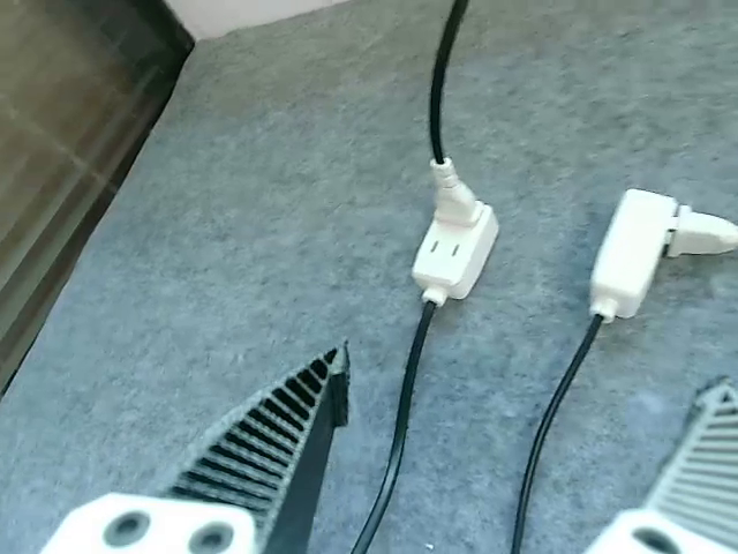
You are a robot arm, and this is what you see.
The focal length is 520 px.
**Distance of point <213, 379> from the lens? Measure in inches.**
12.3 inches

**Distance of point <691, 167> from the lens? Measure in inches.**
9.8 inches

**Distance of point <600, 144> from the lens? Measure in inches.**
10.9 inches

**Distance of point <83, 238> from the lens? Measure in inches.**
18.4 inches

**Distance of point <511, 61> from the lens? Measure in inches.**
13.4 inches

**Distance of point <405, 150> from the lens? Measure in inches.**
13.5 inches

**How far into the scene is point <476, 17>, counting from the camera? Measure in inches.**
15.0 inches

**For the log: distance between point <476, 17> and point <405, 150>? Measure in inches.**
5.0 inches

